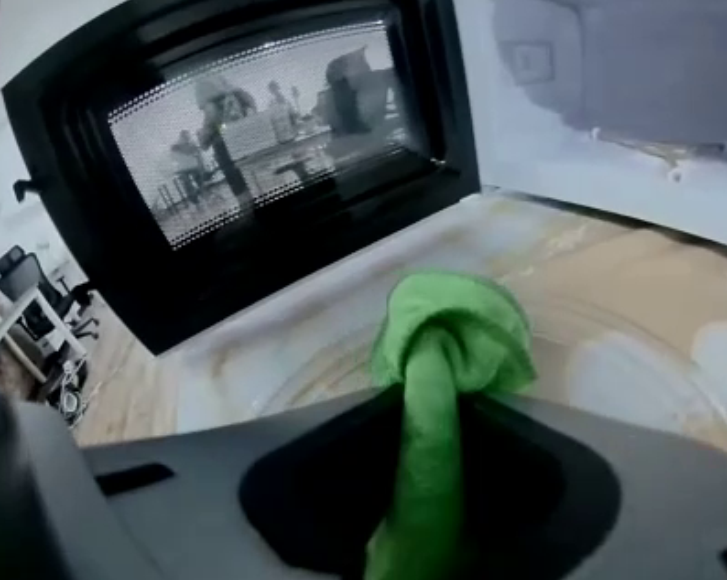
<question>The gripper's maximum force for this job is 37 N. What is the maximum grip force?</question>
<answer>The maximum grip force is 37 N.</answer>
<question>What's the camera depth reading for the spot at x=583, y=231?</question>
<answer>Approx. 0.173 m</answer>
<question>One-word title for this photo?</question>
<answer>Cleaning</answer>
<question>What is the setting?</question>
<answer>Inside an open microwave</answer>
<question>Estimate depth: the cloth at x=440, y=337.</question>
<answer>Approx. 0.103 m</answer>
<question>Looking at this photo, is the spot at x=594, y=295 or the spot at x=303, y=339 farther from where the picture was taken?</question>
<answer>The spot at x=303, y=339</answer>
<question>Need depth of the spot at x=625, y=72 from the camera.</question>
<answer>Approx. 0.182 m</answer>
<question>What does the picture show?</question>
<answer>A gripper holds a green cloth inside a dirty microwave with its black door open.</answer>
